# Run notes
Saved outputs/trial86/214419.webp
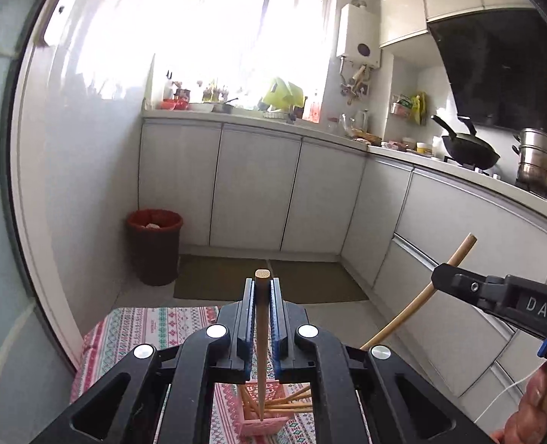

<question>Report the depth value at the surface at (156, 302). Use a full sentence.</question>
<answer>Looking through the camera, the surface at (156, 302) is about 86 cm away.</answer>
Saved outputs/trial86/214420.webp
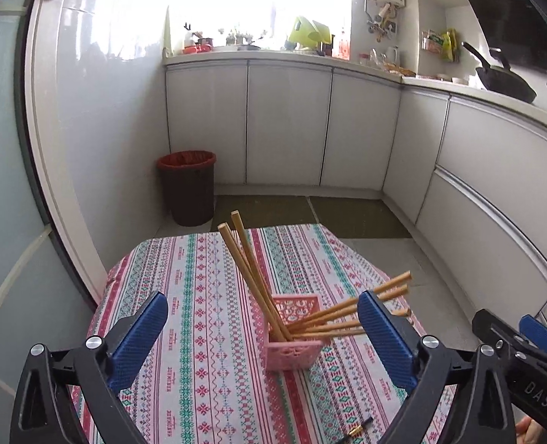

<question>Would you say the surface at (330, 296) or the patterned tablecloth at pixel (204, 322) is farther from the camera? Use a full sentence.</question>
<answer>Comparing how far the surface at (330, 296) and the patterned tablecloth at pixel (204, 322) are from the camera, the farther is the surface at (330, 296).</answer>
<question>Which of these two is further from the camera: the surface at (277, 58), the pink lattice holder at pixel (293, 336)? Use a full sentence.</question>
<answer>Of the surface at (277, 58) and the pink lattice holder at pixel (293, 336), the one with the larger depth is the surface at (277, 58).</answer>
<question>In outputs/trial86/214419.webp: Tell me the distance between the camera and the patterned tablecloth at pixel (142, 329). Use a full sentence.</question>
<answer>In camera coordinates, the patterned tablecloth at pixel (142, 329) has a depth of 43 cm.</answer>
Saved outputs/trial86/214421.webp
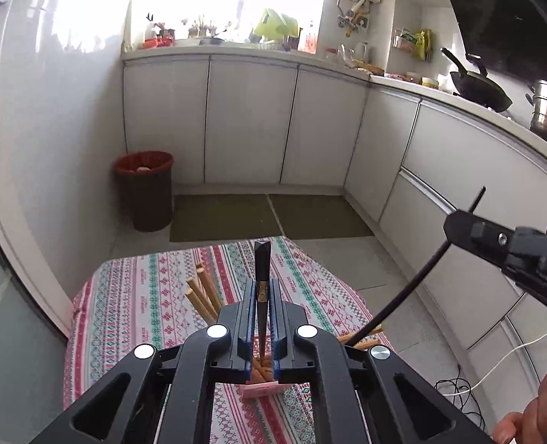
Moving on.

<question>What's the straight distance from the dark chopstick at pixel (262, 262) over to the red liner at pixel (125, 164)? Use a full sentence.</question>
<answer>The dark chopstick at pixel (262, 262) and the red liner at pixel (125, 164) are 101 cm apart.</answer>
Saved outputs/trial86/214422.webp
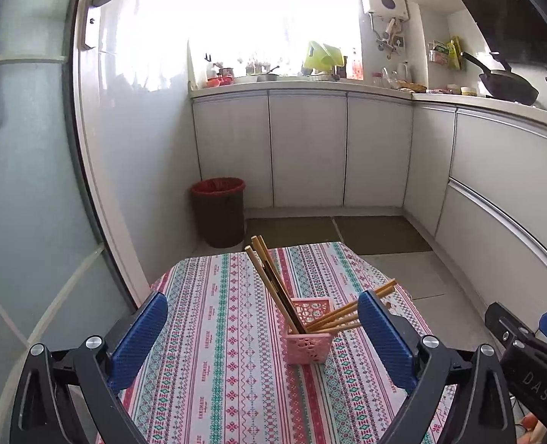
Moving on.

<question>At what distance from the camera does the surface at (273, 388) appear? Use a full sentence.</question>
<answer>The surface at (273, 388) has a depth from the camera of 30 cm.</answer>
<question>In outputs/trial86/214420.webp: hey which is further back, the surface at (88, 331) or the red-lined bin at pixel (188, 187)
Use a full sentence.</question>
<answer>Given the surface at (88, 331) and the red-lined bin at pixel (188, 187), the farther one from the lens is the red-lined bin at pixel (188, 187).</answer>
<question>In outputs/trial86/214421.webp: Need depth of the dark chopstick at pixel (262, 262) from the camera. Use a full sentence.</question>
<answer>The distance between the lens and the dark chopstick at pixel (262, 262) is 11 cm.</answer>
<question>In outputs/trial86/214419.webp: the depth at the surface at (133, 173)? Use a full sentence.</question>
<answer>The camera sees the surface at (133, 173) at a depth of 93 cm.</answer>
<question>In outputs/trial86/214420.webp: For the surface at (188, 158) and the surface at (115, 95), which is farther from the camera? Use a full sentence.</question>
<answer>Given the surface at (188, 158) and the surface at (115, 95), the farther one from the lens is the surface at (188, 158).</answer>
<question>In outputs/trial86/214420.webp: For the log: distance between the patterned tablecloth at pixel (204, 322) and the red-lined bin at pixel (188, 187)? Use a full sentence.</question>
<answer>From the patterned tablecloth at pixel (204, 322) to the red-lined bin at pixel (188, 187) it is 69 cm.</answer>
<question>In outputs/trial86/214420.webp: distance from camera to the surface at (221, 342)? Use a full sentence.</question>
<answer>The surface at (221, 342) lies at roughly 32 cm from the camera.</answer>
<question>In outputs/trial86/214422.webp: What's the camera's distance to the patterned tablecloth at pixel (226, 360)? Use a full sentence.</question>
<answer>From where the picture was taken, the patterned tablecloth at pixel (226, 360) is about 35 cm away.</answer>
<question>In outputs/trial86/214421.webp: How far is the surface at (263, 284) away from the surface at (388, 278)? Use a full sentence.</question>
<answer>Taking depth into account, the surface at (263, 284) and the surface at (388, 278) are 96 cm apart.</answer>
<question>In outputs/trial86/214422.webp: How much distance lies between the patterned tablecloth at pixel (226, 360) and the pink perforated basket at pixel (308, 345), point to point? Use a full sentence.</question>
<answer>The Euclidean distance from the patterned tablecloth at pixel (226, 360) to the pink perforated basket at pixel (308, 345) measures 15 cm.</answer>
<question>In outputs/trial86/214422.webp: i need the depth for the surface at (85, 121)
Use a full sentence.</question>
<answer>The estimated depth of the surface at (85, 121) from the camera is 28 cm.</answer>
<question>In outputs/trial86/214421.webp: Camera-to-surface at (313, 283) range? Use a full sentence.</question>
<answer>The distance between the lens and the surface at (313, 283) is 50 cm.</answer>
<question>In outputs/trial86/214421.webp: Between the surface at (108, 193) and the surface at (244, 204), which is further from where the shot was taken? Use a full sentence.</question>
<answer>Measured from the camera, the farther of the surface at (244, 204) and the surface at (108, 193) is the surface at (244, 204).</answer>
